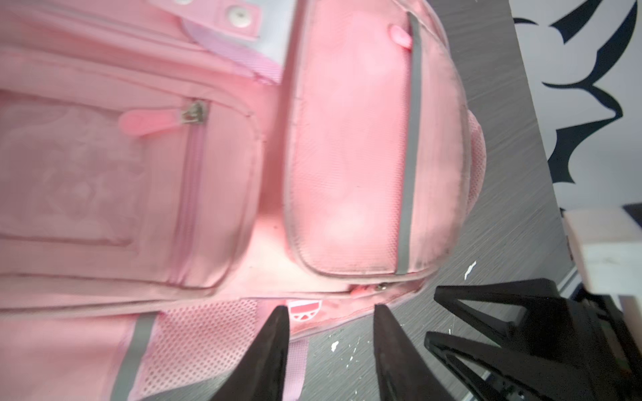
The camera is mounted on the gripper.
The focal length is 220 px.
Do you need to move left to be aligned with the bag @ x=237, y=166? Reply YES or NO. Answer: YES
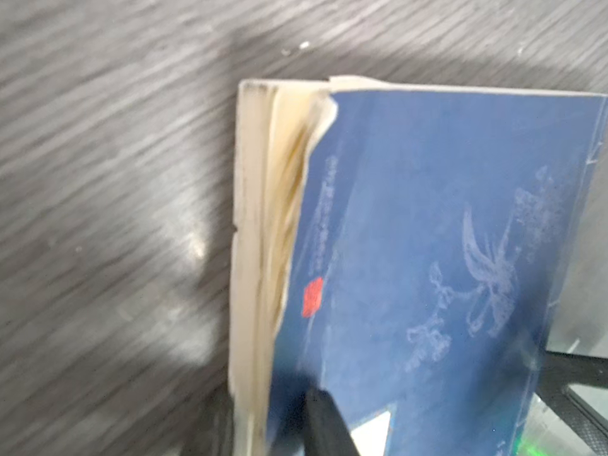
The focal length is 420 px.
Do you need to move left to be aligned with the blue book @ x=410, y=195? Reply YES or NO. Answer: NO
